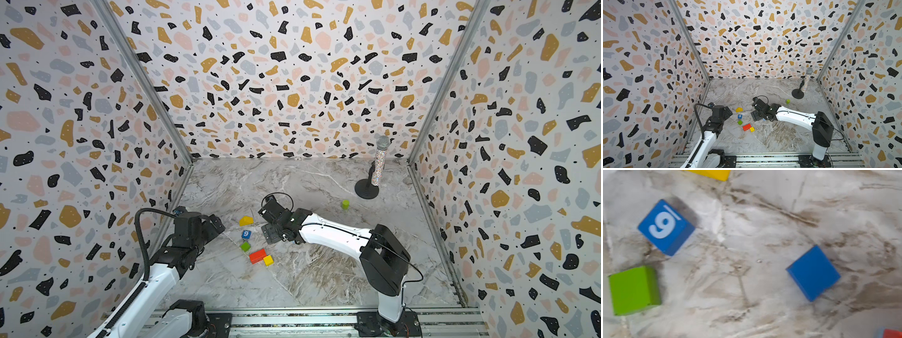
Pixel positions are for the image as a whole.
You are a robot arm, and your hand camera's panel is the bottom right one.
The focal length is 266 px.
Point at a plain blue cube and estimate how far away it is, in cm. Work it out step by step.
Location: (813, 273)
Edges: (800, 257), (826, 290)
Apparent size = sqrt((826 - 800)^2 + (290 - 257)^2) = 42 px
Real size ≈ 3.0 cm
Distance from the camera = focal length * real size / apparent size = 266 * 3.0 / 42 = 19.0 cm
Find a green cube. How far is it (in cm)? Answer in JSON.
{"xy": [634, 290], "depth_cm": 20.0}
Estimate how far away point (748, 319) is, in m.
0.210
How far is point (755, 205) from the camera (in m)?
0.222
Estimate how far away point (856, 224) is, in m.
0.217
